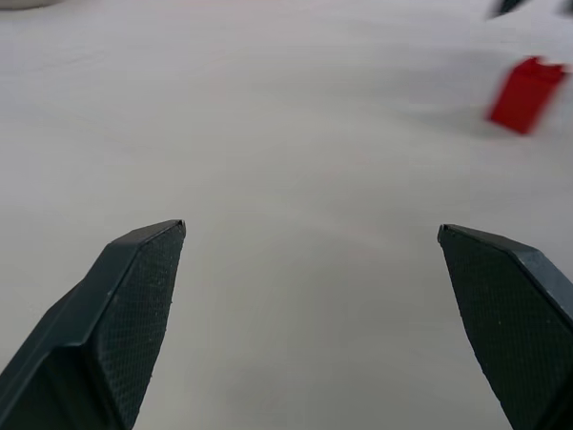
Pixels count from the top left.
**Question:** Tell me if the spot at x=476, y=332 is farther away than the spot at x=514, y=71.
**Answer:** no

**Question:** Is the spot at x=520, y=345 more than 5cm from where the picture was taken?
**Answer:** yes

**Question:** How far into the scene is the spot at x=157, y=251, counting from the camera, in cm? Digits only.
**Answer:** 8

**Question:** Estimate the true distance between the spot at x=92, y=295 and the spot at x=157, y=251. [cm] Digits only.
**Answer:** 2

**Question:** distance the spot at x=476, y=332 and the spot at x=514, y=71
[cm] Digits only.
**Answer:** 24

**Question:** Please report the distance between the lens and the spot at x=153, y=251. [cm] Digits only.
**Answer:** 8

